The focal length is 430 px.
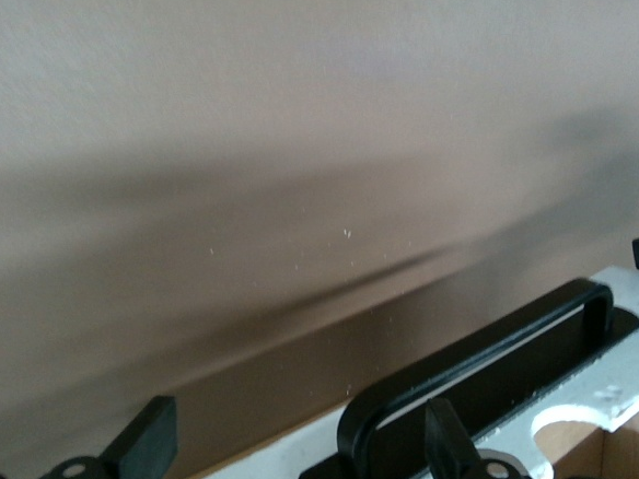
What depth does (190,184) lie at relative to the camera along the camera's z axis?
25.7 centimetres

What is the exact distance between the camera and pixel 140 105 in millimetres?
234

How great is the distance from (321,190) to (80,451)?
227 mm

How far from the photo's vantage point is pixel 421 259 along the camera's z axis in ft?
1.20

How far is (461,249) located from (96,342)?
11.76 inches

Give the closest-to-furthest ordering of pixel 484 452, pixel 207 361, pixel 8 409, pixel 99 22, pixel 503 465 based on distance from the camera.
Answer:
pixel 503 465 < pixel 484 452 < pixel 99 22 < pixel 8 409 < pixel 207 361

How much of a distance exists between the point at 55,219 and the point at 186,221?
6.8 centimetres

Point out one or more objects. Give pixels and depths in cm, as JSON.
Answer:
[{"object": "panel", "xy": [272, 465], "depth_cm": 21.6}]

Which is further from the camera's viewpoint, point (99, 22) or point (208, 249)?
point (208, 249)

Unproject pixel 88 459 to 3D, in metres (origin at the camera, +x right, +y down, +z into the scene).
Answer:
(-0.060, 0.057, 0.109)

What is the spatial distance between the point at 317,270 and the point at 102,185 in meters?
0.15

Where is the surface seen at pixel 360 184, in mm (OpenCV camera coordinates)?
(31, -41, 316)

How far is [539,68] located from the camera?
379mm

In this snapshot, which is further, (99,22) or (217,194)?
(217,194)

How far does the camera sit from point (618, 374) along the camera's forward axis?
0.23 metres

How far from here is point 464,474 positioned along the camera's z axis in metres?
0.11

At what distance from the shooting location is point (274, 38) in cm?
26.1

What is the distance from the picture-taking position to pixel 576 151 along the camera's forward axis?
1.426 ft
